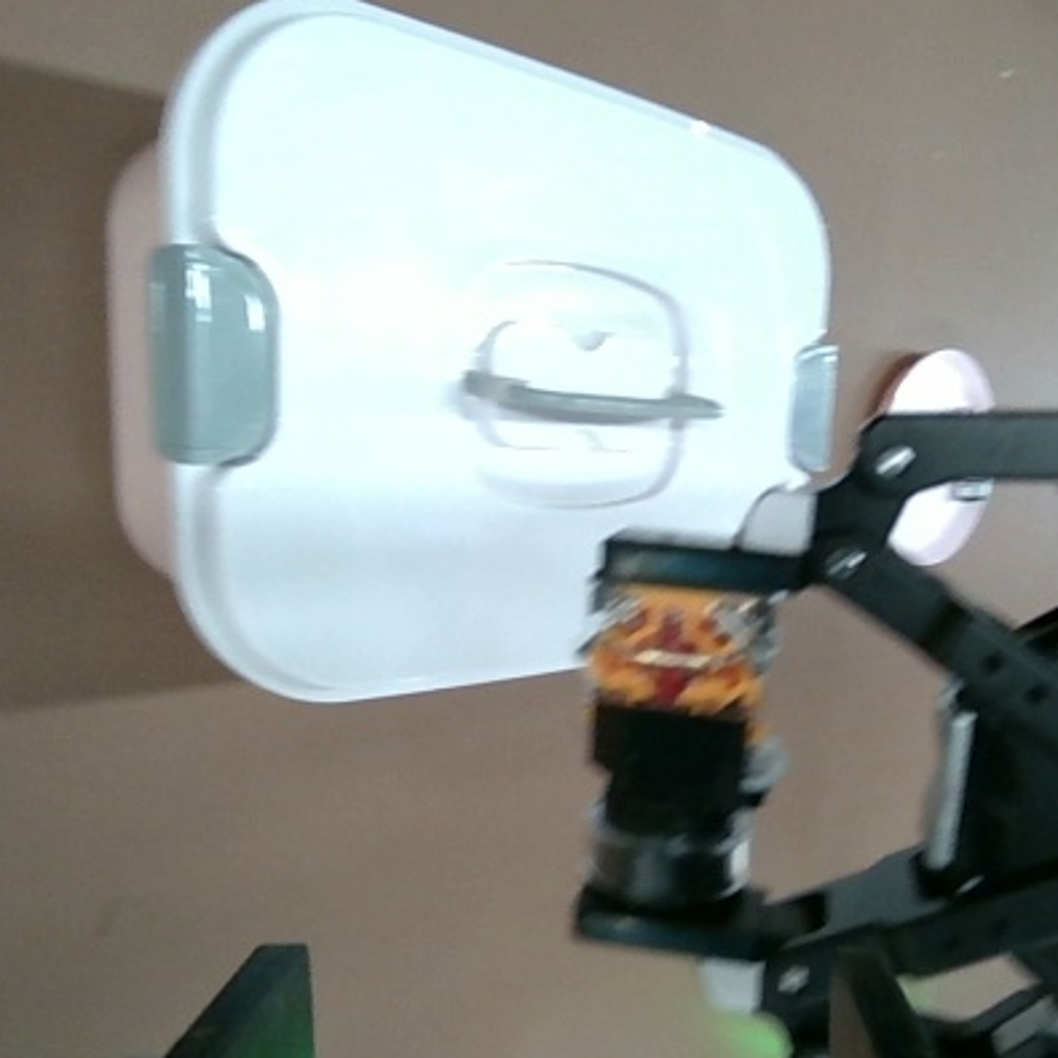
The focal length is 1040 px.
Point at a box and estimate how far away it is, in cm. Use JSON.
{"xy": [362, 293], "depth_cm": 35.2}
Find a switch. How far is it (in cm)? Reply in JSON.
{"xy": [681, 654], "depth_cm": 16.9}
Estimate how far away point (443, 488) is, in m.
0.390
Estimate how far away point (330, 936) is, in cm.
57.3
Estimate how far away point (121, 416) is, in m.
0.420
